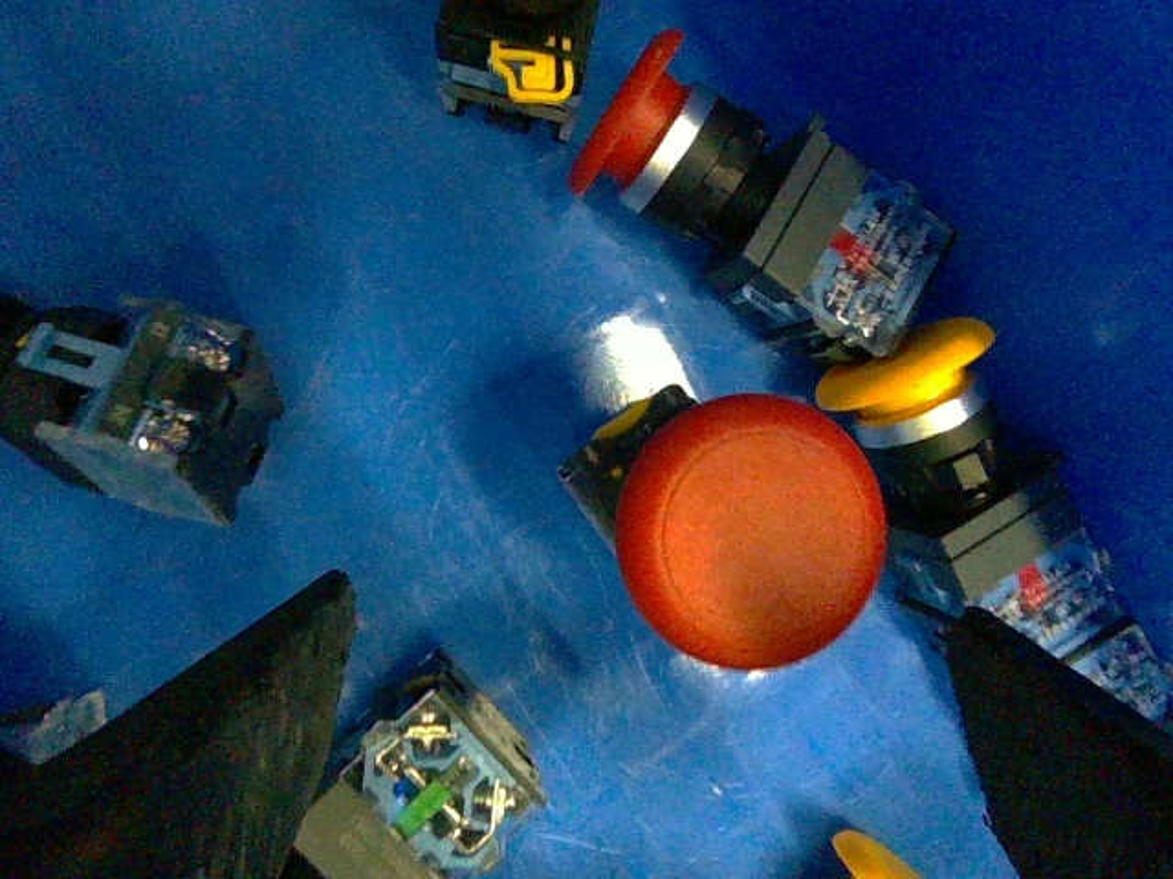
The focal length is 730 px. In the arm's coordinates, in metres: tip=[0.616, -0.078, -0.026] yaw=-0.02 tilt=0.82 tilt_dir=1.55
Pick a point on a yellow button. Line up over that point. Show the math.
Yellow button: at (908, 367)
Spot straight below the gripper: (648, 604)
Error right in the picture ≈ 0.054 m
Error up in the picture ≈ 0.049 m
Picture right, in the arm's axes = (cos(yaw), sin(yaw)) = (cos(-0.02), sin(-0.02)) = (1.000, -0.020)
Picture up, in the arm's axes = (-sin(yaw), cos(yaw)) = (0.020, 1.000)
Move = error right × picture right + error up × picture up = 0.054 × (1.000, -0.020) + 0.049 × (0.020, 1.000) = (0.055, 0.048) m
Goal = tip + move = (0.616, -0.078) + (0.055, 0.048) = (0.671, -0.030) m
Length of the move = √(0.055² + 0.048²) = 0.073 m
Lined up before the move (within 0.02 m)? 0.073 ≥ 0.02, so no
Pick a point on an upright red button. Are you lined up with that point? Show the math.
Upright red button: at (752, 528)
Spot straight below the gripper: (648, 604)
Error right in the picture ≈ 0.012 m
Error up in the picture ≈ 0.008 m
Picture right, in the arm's axes = (cos(yaw), sin(yaw)) = (cos(-0.02), sin(-0.02)) = (1.000, -0.020)
Picture up, in the arm's axes = (-sin(yaw), cos(yaw)) = (0.020, 1.000)
Move = error right × picture right + error up × picture up = 0.012 × (1.000, -0.020) + 0.008 × (0.020, 1.000) = (0.012, 0.008) m
Goal = tip + move = (0.616, -0.078) + (0.012, 0.008) = (0.628, -0.070) m
Length of the move = √(0.012² + 0.008²) = 0.014 m
Lined up (within 0.02 m)? 0.014 < 0.02, so yes
